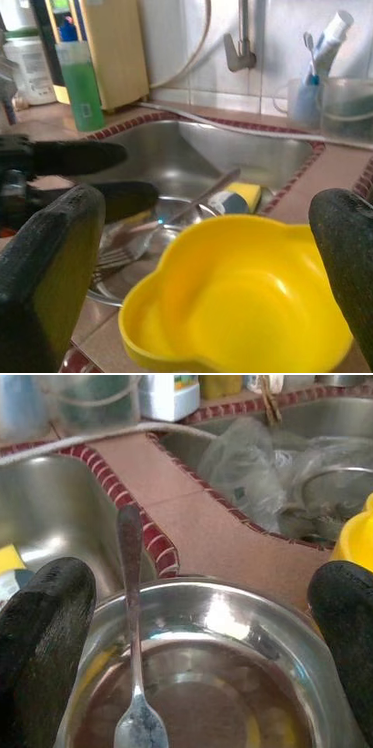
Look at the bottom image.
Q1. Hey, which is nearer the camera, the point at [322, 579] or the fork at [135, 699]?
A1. point at [322, 579]

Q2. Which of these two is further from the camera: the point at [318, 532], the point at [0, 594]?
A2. point at [318, 532]

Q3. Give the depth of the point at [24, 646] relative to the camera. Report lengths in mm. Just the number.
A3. 63

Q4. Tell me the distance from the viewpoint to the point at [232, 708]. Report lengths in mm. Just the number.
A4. 183

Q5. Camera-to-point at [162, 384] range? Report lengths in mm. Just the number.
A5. 451

